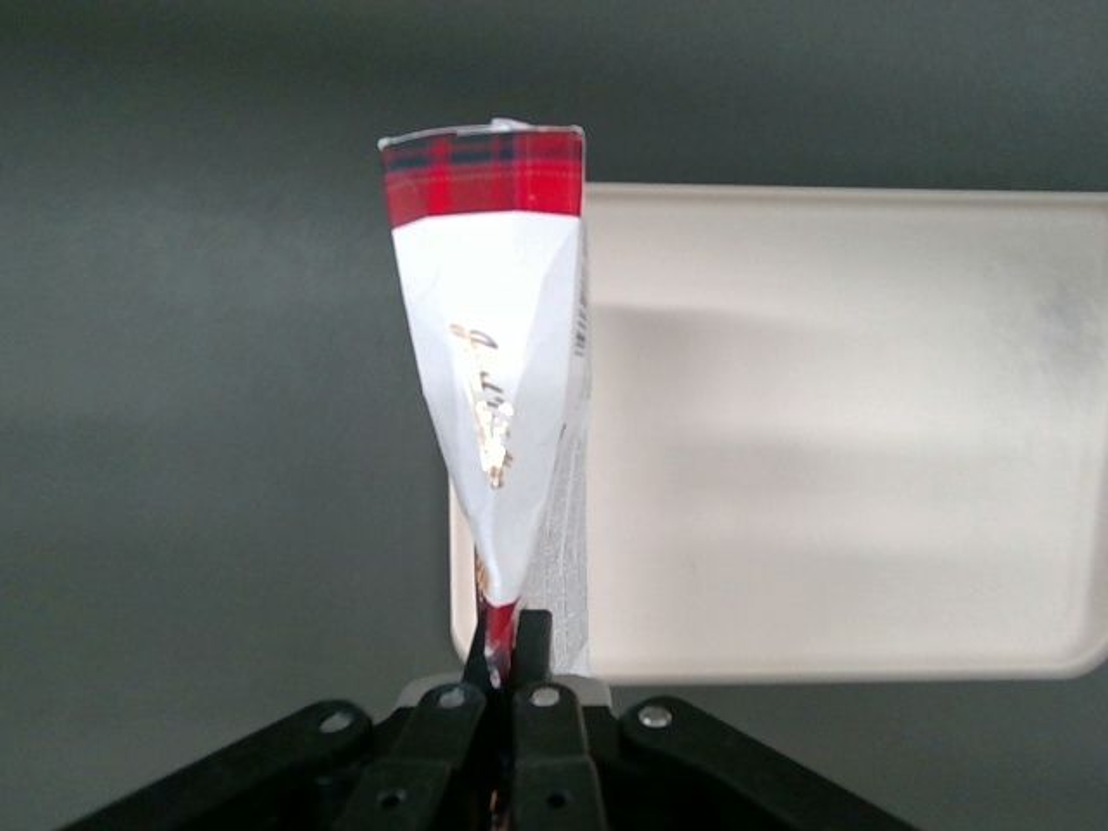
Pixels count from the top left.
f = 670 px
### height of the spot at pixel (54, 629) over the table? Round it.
0 centimetres

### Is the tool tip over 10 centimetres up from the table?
Yes

